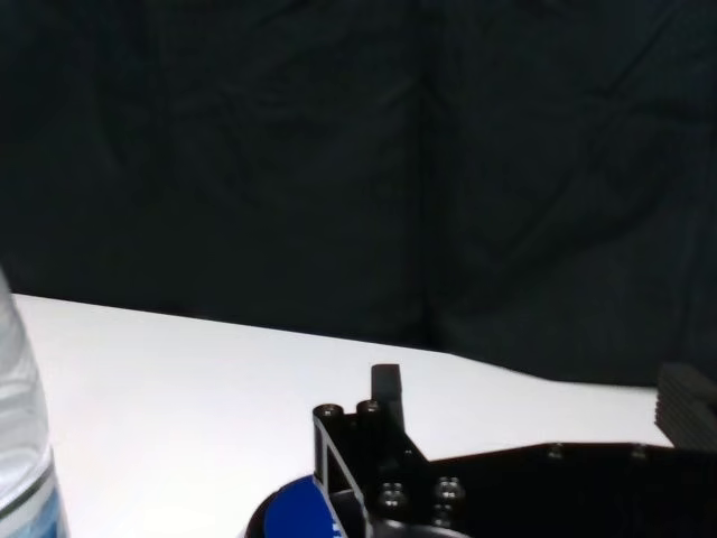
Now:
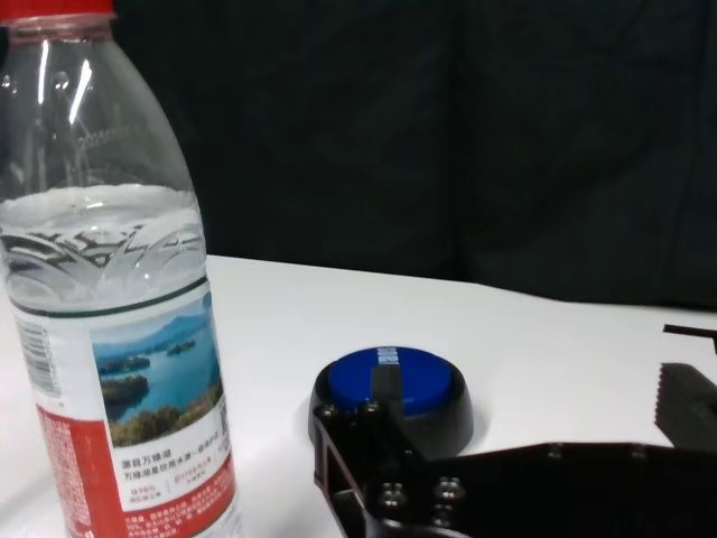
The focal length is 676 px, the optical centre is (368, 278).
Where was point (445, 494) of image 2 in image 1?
on the gripper
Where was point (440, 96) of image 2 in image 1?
[408, 138]
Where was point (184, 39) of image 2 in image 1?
[105, 62]
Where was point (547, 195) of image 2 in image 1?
[532, 256]
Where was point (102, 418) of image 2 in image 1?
out of view
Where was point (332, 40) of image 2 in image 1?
[281, 69]
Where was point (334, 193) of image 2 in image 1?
[283, 244]
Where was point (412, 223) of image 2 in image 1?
[374, 281]
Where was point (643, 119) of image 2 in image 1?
[648, 174]
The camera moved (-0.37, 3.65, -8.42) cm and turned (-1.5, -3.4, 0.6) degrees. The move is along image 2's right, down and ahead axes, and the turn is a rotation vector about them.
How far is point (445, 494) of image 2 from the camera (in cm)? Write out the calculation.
Same point in image 1: it moves with the camera, so can't triangulate
Estimated depth ~ 10.6 cm
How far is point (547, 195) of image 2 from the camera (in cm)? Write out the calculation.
Same point in image 1: (532, 256)
Lens distortion: small
Without the rotation = (532, 256) rotated by (1.5, 3.4, -0.6) degrees = (575, 236)
Parallax in y = 236 - 195 = 41 px
Pixels from centre = 236 - 278 = -42 px
Depth = (focal length * move down - pixels from centre * move ahead) / parallax = (676 * 3.65 - (-42) * (-8.42)) / 41 = (2467.4 - 353.64) / 41 = 2113.76 / 41 = 51.6 cm
